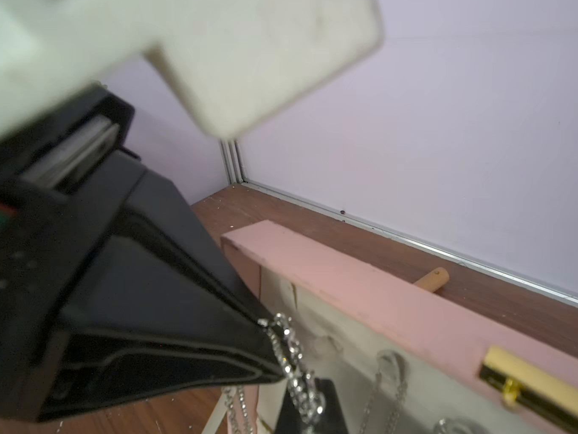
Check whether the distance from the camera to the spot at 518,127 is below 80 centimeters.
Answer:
Yes.
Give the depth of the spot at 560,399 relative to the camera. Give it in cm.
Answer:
Approx. 5.8 centimeters.
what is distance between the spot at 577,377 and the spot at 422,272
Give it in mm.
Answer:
Approx. 413 millimeters.
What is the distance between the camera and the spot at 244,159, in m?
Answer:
Approx. 0.762 meters.
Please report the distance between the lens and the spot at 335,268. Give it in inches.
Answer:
Approx. 4.1 inches.
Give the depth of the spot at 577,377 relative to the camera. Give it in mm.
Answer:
Approx. 65 millimeters.
